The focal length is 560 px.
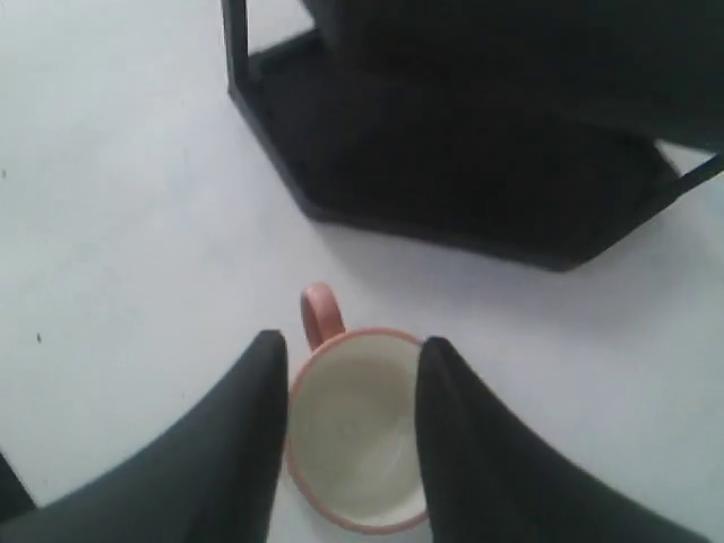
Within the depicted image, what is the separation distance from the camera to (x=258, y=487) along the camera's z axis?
94 mm

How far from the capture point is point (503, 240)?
37.8 centimetres

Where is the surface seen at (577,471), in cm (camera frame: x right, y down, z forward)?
(3.0, 3.1, 7.7)

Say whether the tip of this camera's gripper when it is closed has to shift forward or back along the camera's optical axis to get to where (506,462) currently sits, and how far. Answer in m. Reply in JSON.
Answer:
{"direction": "back", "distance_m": 0.043}

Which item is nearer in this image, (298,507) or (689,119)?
(689,119)

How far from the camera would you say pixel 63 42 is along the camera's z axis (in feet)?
1.29

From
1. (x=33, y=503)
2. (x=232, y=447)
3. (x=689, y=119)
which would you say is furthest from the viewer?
(x=33, y=503)

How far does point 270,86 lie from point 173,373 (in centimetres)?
20.0

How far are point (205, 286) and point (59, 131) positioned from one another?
0.14 metres

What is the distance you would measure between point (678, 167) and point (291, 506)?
1.211ft

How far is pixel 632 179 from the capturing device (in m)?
0.41

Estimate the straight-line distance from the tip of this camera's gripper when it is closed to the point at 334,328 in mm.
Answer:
153

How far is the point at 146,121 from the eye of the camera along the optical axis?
1.254 ft

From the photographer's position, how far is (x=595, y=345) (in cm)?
37.5

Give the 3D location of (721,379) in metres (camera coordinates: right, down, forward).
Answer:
(0.241, 0.090, 0.376)

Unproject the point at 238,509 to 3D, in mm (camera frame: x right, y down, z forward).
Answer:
(-17, 37, 78)

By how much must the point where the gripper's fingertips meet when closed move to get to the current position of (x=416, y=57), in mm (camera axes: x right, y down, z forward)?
(19, -102, 83)

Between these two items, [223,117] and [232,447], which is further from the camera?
[223,117]

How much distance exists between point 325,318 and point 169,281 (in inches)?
5.03

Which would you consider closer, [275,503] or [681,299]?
[275,503]

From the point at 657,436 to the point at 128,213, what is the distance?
0.37 m

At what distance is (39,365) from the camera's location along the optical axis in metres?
0.32

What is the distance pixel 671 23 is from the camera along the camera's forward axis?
0.22 meters

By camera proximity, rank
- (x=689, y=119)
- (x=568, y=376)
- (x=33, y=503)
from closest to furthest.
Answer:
1. (x=689, y=119)
2. (x=33, y=503)
3. (x=568, y=376)

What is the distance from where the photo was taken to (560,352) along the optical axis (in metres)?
0.37

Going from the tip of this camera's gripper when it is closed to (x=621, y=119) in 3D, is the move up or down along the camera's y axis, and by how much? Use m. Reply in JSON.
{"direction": "up", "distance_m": 0.081}

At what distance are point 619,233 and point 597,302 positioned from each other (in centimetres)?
5.0
